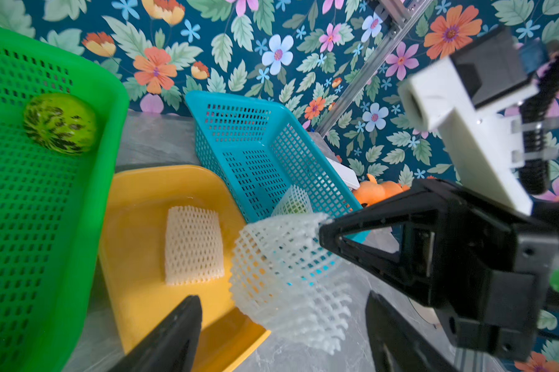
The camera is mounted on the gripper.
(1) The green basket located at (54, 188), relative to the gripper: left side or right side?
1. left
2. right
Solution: 1.
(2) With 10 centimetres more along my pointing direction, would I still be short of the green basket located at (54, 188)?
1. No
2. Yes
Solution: 2.
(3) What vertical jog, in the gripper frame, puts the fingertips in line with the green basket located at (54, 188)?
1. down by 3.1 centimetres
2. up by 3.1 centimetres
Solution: 1.
